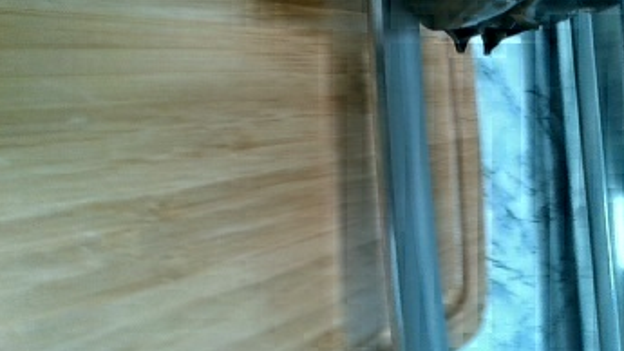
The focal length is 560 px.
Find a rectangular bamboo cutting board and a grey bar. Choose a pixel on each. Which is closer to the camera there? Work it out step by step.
Rectangular bamboo cutting board: at (183, 198), depth ≈ 14.1 cm
Grey bar: at (420, 339), depth ≈ 16.4 cm
Depths: 14.1 < 16.4
Closer to the camera: rectangular bamboo cutting board
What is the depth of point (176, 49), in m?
0.143
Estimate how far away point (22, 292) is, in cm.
11.4
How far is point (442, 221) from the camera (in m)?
0.223
